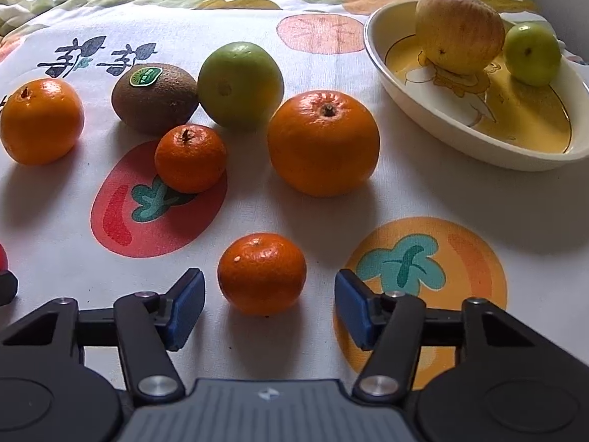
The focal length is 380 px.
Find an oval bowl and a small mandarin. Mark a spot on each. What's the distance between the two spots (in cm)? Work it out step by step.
Oval bowl: at (539, 157), depth ≈ 16.7 cm
Small mandarin: at (261, 273), depth ≈ 14.2 cm
Offset in the image plane ≈ 16.0 cm
Depth offset = 16.7 − 14.2 = 2.5 cm
Straight-line distance = √(offset in the image plane² + depth offset²) = √(16.0² + 2.5²) = 16.2 cm
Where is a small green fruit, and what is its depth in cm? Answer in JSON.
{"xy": [532, 53], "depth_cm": 22.8}
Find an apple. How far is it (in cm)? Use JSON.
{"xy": [458, 29], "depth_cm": 22.1}
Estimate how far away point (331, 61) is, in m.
0.282
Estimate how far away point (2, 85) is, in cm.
29.7
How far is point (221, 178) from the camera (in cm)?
21.2
